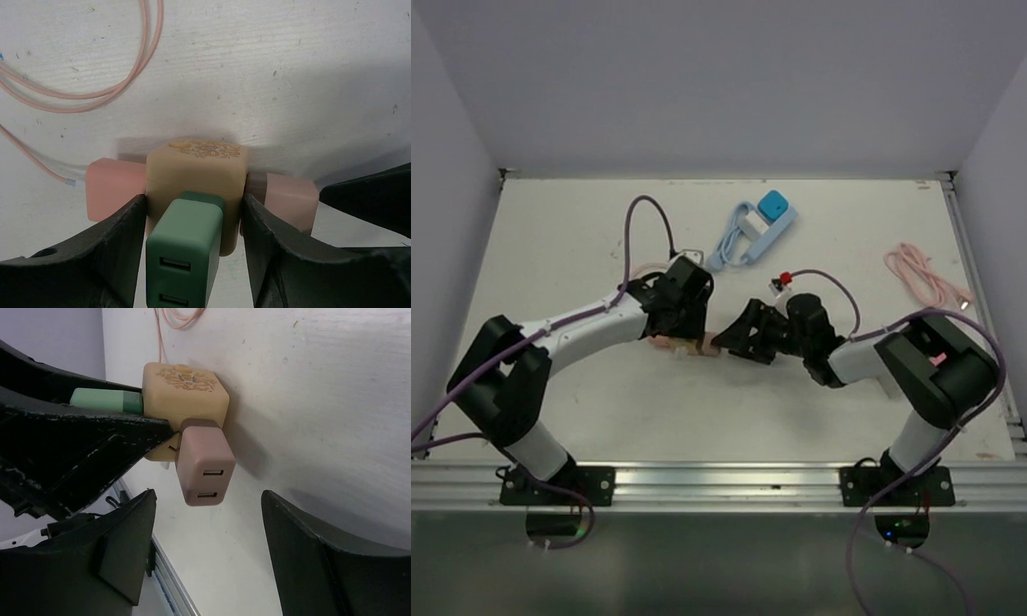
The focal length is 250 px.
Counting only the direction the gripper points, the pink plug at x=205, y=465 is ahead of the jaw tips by 0.7 centimetres.
